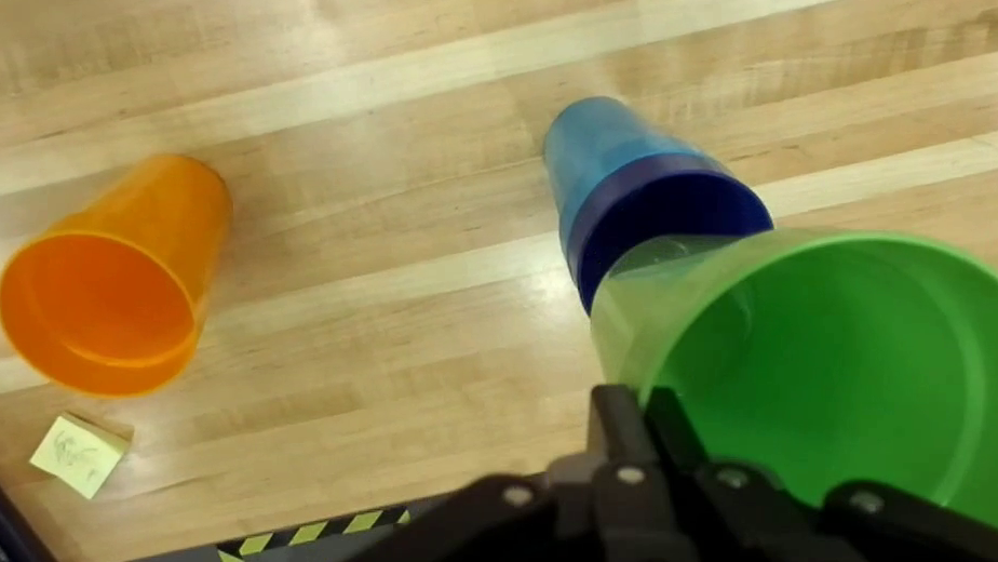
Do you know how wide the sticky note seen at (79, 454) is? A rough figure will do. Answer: 0.05 m
